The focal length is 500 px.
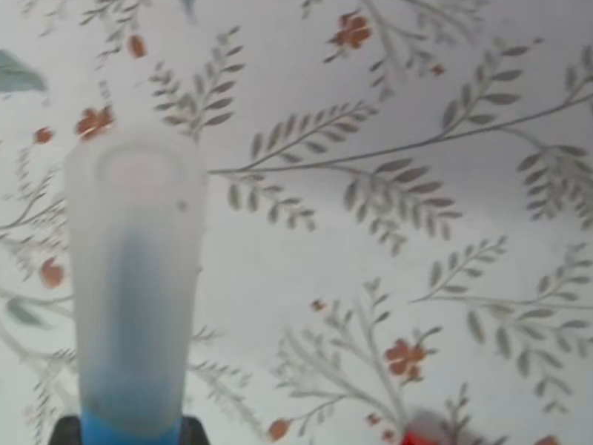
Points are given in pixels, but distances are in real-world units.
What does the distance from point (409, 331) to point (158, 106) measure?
0.12 metres

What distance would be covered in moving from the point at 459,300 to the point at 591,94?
0.08m

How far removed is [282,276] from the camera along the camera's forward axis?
200 mm

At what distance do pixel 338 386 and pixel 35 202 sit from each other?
0.443ft

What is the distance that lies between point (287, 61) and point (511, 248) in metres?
0.10

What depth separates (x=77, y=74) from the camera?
7.57 inches

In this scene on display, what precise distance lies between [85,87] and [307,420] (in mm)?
149

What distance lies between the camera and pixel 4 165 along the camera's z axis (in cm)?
18.9

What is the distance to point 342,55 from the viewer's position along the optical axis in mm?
203

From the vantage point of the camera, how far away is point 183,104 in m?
0.20

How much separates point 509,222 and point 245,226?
9.0 cm

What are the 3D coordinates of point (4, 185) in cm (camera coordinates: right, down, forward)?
(-12.4, -1.3, 18.9)

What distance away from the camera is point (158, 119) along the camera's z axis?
196 mm

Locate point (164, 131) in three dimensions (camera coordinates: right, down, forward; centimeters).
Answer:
(-5.3, -3.4, 19.6)

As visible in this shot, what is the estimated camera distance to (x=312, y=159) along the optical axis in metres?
0.20

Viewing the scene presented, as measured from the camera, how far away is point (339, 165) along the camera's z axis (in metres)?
0.20

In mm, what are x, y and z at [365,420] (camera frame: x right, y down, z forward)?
(20, 65, 202)

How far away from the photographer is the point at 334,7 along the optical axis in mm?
203
